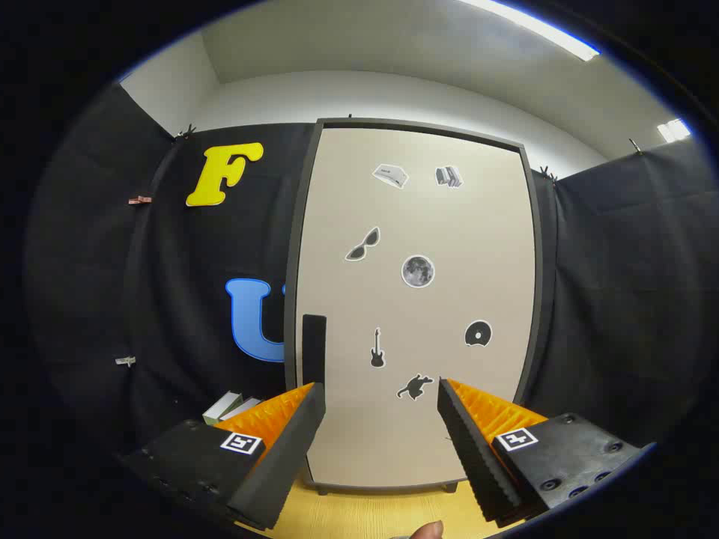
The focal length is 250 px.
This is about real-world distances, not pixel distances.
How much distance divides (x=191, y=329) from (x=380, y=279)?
813mm

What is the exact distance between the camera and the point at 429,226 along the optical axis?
33.2 cm

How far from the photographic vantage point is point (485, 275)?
12.60 inches

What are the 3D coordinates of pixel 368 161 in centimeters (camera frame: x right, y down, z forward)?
(1.1, -19.3, 34.8)

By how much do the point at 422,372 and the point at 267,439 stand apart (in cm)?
27.9

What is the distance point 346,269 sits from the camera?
33.0 cm

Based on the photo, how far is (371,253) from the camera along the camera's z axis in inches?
13.04

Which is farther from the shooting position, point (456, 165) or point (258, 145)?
point (258, 145)

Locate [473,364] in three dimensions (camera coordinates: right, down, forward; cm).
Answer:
(16.5, 16.0, 30.6)

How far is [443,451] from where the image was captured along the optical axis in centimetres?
29.5

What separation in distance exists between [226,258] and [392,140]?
72.8 cm

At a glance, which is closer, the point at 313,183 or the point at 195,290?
the point at 313,183

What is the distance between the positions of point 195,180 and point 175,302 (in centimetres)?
59.5

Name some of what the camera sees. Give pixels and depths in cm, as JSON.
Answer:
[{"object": "closed beige cabinet door", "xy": [413, 299], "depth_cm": 32.2}]

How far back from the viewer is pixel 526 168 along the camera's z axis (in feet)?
1.110

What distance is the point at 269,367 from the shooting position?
2.436 ft

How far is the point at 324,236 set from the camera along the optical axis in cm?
33.6

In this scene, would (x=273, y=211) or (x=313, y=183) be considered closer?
(x=313, y=183)
